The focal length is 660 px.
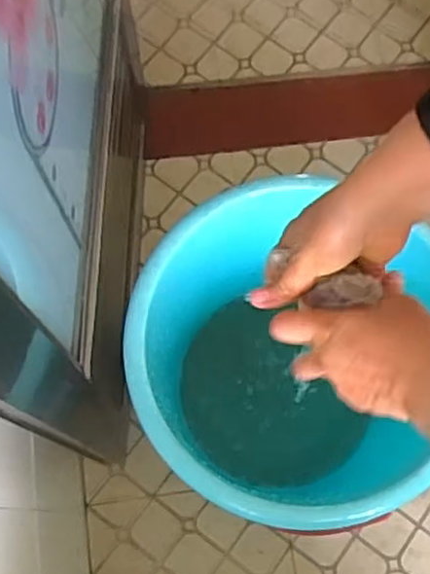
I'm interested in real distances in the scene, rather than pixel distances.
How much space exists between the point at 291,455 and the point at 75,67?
2.481ft

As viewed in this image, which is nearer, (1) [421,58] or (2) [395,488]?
(2) [395,488]

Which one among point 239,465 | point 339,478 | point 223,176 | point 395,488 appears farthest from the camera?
point 223,176

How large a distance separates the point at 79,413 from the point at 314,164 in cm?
60.1

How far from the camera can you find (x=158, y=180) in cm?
118.2

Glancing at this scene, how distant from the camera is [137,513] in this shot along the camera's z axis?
98.8 centimetres

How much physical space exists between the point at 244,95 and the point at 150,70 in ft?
0.58

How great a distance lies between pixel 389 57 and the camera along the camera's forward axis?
126.0cm

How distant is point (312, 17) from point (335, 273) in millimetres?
954

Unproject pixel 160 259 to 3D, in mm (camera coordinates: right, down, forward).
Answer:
(-60, -29, 736)

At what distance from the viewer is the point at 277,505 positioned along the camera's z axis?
65.2 cm

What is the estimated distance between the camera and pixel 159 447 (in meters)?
0.67

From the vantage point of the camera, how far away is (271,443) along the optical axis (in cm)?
94.5

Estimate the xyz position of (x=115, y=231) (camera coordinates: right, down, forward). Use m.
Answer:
(-0.167, -0.092, 1.131)

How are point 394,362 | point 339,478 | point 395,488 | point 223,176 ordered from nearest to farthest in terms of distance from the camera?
point 394,362, point 395,488, point 339,478, point 223,176

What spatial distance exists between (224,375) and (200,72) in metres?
0.58

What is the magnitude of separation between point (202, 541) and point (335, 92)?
842 millimetres

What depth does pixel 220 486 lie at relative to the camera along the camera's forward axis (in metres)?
0.66

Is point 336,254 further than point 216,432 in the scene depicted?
No

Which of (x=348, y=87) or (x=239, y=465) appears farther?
(x=348, y=87)

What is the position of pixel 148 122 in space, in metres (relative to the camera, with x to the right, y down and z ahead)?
(-0.117, -0.289, 1.201)

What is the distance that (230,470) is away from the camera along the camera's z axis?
914 millimetres

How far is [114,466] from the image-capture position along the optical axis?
39.31 inches
